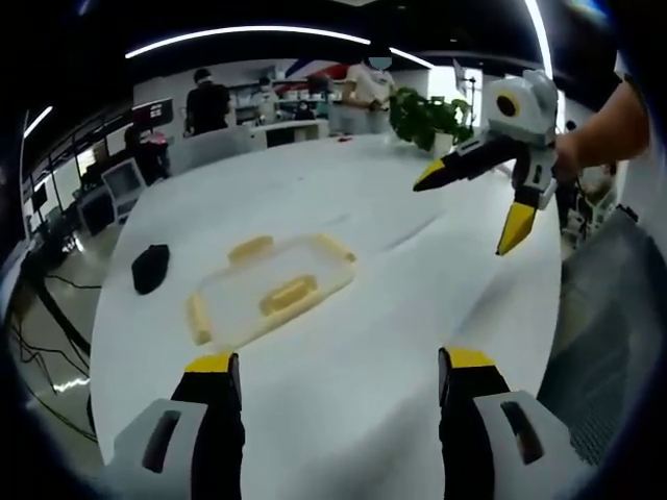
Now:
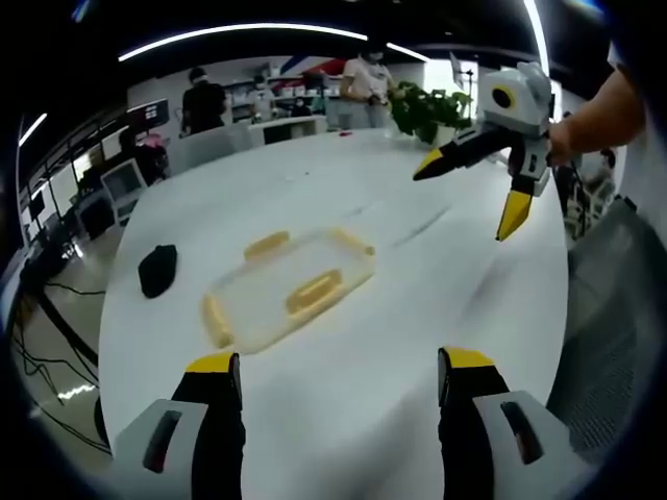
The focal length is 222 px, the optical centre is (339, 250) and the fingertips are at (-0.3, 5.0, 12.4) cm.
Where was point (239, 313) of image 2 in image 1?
[219, 313]
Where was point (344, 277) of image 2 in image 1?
[319, 283]
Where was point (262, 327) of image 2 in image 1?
[238, 327]
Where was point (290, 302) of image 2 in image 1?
[263, 305]
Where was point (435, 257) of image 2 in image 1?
[420, 266]
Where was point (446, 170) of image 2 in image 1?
[448, 181]
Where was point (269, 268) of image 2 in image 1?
[251, 270]
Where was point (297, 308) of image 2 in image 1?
[271, 311]
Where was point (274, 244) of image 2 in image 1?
[258, 248]
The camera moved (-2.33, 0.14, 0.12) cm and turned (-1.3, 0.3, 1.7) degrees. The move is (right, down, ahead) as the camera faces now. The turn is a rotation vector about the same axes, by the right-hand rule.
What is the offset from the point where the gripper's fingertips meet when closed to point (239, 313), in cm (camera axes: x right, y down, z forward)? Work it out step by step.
Match in image 1: (219, 313)
Lens distortion: too large to triangulate
Depth ≈ 20.3 cm
Right of the camera ≈ -10.1 cm
Down from the camera ≈ 6.4 cm
From the fingertips = (right, down, depth) − fingertips = (-10.1, 6.4, 20.3) − (-0.3, 5.0, 12.4) = (-9.8, 1.4, 7.9) cm
Is that point where the fingertips would close? no
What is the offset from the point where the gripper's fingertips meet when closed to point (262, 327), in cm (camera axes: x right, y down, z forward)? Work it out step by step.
Match in image 1: (238, 327)
Lens distortion: too large to triangulate
Depth ≈ 19.1 cm
Right of the camera ≈ -7.3 cm
Down from the camera ≈ 7.2 cm
From the fingertips = (right, down, depth) − fingertips = (-7.3, 7.2, 19.1) − (-0.3, 5.0, 12.4) = (-7.0, 2.2, 6.7) cm
Is that point where the fingertips would close? no
